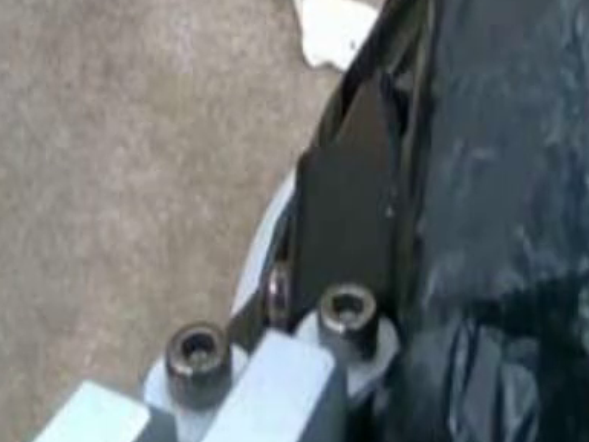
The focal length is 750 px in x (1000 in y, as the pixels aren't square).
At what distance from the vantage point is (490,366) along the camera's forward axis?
80 millimetres

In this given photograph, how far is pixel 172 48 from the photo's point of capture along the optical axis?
2.086 ft

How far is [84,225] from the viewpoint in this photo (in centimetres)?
56.4

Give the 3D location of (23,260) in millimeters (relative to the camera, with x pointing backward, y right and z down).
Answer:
(-545, -191, 20)

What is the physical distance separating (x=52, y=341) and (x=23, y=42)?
0.626 feet

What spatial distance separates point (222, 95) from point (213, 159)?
0.048 m

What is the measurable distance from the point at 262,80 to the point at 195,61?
5.9 cm

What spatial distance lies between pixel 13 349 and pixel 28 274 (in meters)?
0.041

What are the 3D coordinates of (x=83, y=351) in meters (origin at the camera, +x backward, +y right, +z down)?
(-0.533, -0.145, 0.066)

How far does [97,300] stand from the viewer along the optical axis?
548 mm

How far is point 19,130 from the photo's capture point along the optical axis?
0.577 m

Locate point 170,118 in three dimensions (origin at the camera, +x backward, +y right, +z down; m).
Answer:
(-0.612, -0.100, -0.063)

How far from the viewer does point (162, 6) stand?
2.126ft

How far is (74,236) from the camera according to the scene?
0.560 metres

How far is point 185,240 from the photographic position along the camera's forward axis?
580 millimetres

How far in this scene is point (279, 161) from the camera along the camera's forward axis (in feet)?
2.037
